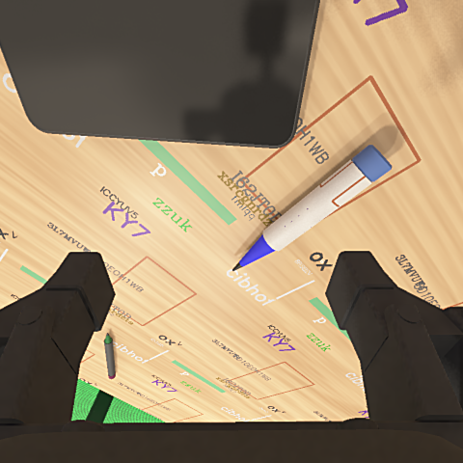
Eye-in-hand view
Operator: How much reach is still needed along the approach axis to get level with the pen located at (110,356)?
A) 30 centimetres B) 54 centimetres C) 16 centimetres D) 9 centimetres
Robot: D
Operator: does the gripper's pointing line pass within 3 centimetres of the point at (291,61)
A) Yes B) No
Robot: B
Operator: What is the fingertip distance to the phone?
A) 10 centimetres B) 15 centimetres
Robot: A
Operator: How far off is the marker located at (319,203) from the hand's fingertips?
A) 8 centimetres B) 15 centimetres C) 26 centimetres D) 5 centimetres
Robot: A
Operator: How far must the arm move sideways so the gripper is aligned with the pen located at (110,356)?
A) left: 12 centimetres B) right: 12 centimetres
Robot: A
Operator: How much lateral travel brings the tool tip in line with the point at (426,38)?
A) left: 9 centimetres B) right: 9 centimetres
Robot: B
